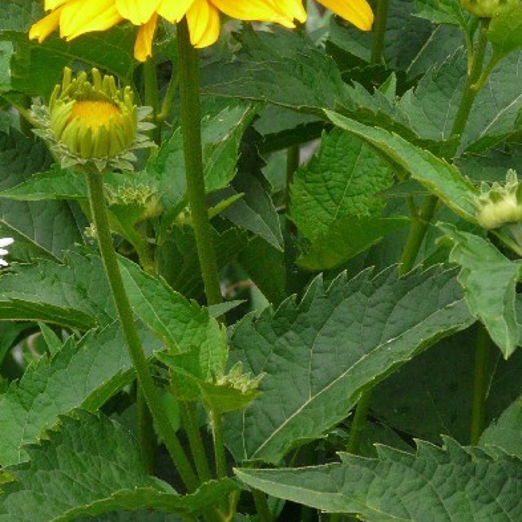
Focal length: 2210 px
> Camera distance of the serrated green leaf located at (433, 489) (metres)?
~0.366m.
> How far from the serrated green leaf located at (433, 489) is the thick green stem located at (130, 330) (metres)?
~0.058m.
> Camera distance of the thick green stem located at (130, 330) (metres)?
~0.355m.
